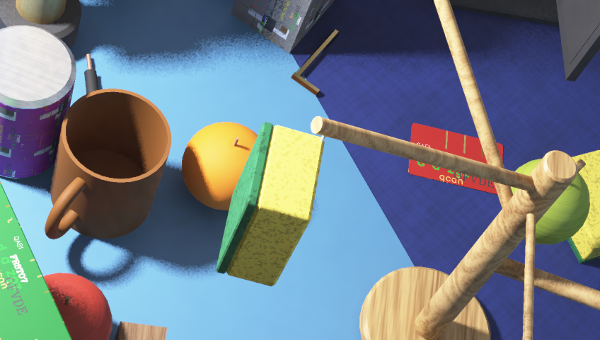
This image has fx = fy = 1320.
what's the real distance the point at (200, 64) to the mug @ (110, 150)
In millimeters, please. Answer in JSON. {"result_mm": 124}
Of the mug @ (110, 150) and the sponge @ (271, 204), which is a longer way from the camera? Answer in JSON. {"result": "mug"}
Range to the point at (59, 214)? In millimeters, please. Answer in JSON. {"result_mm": 956}
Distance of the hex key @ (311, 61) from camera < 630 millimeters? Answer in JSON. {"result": false}
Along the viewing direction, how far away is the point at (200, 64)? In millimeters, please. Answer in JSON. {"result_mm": 1140}
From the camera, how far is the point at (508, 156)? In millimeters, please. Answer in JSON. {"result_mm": 1176}
